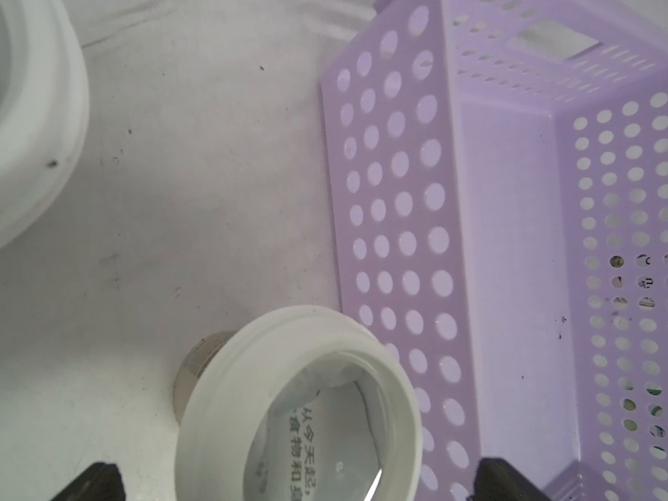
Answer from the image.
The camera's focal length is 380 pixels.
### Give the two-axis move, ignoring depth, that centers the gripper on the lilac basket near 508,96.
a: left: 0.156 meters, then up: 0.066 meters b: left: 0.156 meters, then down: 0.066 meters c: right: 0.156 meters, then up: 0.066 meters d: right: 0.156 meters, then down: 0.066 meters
c: right: 0.156 meters, then up: 0.066 meters

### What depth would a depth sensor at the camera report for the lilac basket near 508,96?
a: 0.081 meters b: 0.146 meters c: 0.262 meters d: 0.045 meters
c: 0.262 meters

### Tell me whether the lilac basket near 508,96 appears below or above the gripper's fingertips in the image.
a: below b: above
b: above

